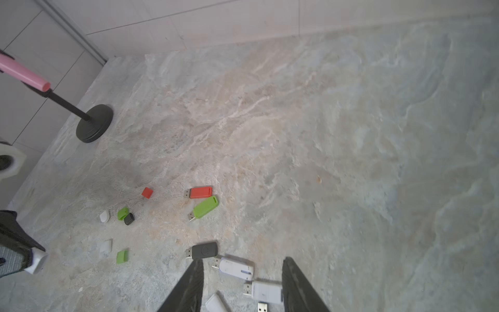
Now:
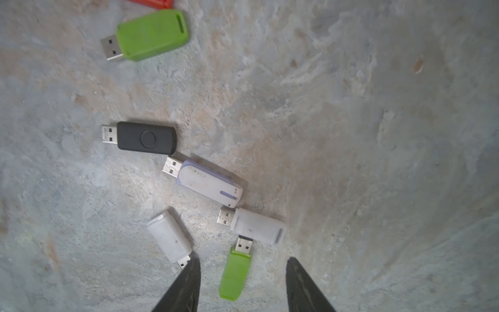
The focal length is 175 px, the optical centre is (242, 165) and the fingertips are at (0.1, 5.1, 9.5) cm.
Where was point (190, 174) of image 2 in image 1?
[224, 264]
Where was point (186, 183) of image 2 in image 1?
[223, 270]
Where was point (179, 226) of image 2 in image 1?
[223, 303]
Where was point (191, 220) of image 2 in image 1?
[229, 298]
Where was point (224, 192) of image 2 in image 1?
[243, 270]
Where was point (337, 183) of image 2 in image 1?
[307, 250]
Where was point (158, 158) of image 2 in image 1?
[209, 260]
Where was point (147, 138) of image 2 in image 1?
[204, 250]
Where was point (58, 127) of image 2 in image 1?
[168, 256]
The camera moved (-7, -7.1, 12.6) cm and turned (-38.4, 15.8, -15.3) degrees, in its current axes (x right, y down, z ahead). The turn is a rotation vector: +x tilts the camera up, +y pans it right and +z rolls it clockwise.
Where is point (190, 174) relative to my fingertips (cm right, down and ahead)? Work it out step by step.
In image 1: (224, 264)
Lens distortion: small, but non-square pixels can throw off triangulation
Estimated depth ≈ 13.0 cm
Right of the camera = (x − centre x) × depth / focal length = (190 − 242) × 13.0 / 175 = -3.9 cm
Down from the camera = (y − centre y) × depth / focal length = (174 − 165) × 13.0 / 175 = 0.7 cm
From the fingertips = (right, down, depth) − fingertips = (-3.9, 0.7, 13.0) − (0.1, 5.1, 9.5) = (-4.0, -4.4, 3.5) cm
Is that point where the fingertips would close? no
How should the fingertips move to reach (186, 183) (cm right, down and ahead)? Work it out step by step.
In image 1: (223, 270)
Lens distortion: small, but non-square pixels can throw off triangulation
Estimated depth ≈ 13.1 cm
Right of the camera = (x − centre x) × depth / focal length = (186 − 242) × 13.1 / 175 = -4.2 cm
Down from the camera = (y − centre y) × depth / focal length = (183 − 165) × 13.1 / 175 = 1.3 cm
From the fingertips = (right, down, depth) − fingertips = (-4.2, 1.3, 13.1) − (0.1, 5.1, 9.5) = (-4.3, -3.8, 3.6) cm
Is that point where the fingertips would close? no
